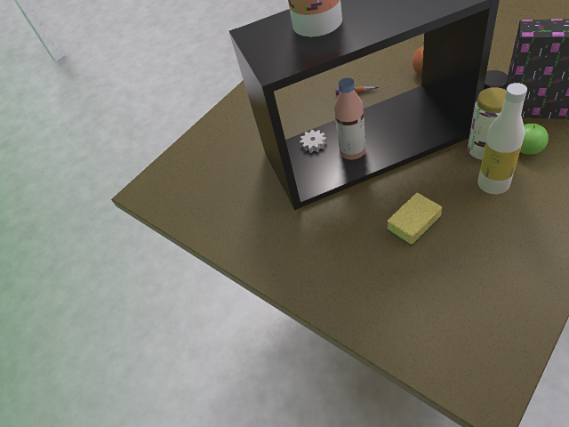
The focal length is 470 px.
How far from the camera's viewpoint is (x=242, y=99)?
4.141 ft

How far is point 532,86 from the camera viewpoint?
97.4cm

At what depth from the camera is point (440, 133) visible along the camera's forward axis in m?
1.031

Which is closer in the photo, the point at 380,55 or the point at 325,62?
the point at 325,62

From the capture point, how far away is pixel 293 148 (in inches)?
42.80

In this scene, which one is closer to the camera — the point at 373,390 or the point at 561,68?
the point at 561,68

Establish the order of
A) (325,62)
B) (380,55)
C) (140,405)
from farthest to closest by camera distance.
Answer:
(140,405), (380,55), (325,62)

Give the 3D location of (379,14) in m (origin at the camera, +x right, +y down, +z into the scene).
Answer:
(0.164, -0.343, 0.816)

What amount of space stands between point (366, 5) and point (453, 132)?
0.348 m

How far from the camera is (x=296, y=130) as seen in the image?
3.766 ft

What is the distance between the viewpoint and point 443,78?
103.2cm

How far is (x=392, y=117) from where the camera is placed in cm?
109.0

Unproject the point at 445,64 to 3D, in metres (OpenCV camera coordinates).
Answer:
(0.341, -0.315, 0.999)

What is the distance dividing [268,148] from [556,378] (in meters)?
1.130

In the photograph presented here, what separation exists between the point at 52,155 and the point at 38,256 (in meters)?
0.678

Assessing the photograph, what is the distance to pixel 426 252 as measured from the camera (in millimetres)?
877

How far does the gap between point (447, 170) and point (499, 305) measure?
314mm
